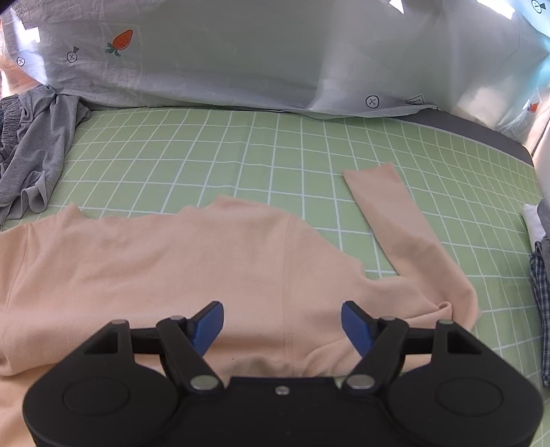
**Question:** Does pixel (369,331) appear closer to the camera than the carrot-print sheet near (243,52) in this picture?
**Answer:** Yes

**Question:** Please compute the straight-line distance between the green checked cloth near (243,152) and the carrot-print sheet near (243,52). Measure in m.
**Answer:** Somewhere around 0.16 meters.

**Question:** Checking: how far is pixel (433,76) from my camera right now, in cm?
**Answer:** Roughly 35 centimeters from the viewpoint.

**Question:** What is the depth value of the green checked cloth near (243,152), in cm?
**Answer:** 35 centimeters or so.

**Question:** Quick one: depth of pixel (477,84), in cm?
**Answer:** I'd say 35 centimeters.

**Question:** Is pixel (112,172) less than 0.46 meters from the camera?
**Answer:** Yes

